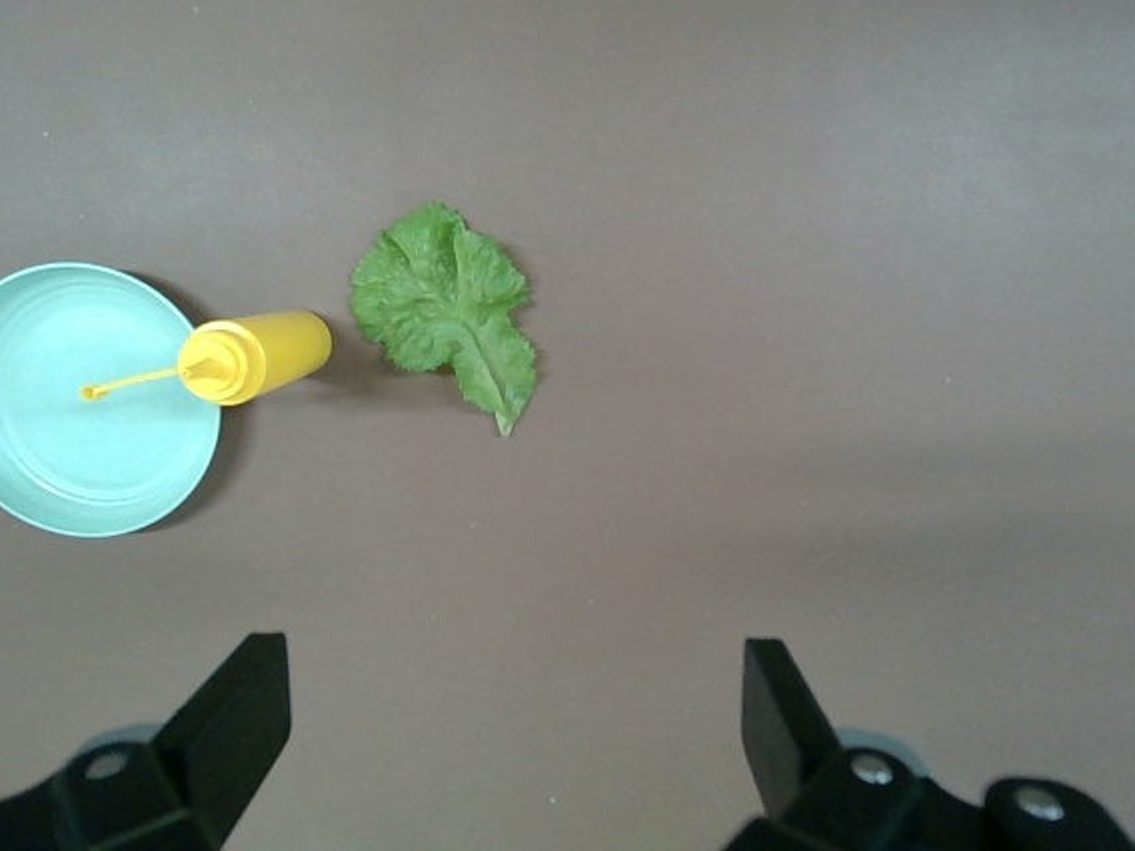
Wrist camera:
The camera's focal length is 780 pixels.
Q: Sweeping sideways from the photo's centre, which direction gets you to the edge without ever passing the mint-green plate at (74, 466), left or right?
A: Right.
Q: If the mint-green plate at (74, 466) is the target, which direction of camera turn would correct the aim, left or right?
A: Left.
